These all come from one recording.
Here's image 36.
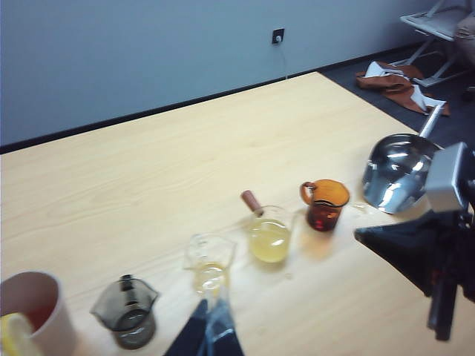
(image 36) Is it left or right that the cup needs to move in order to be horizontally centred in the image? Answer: left
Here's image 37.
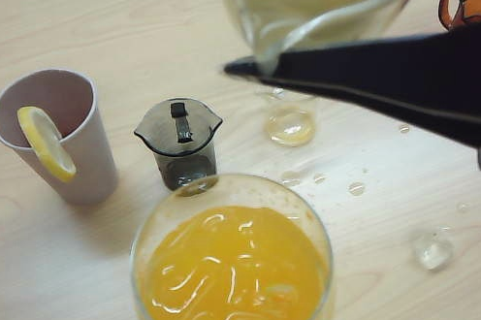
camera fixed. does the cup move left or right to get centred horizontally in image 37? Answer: right
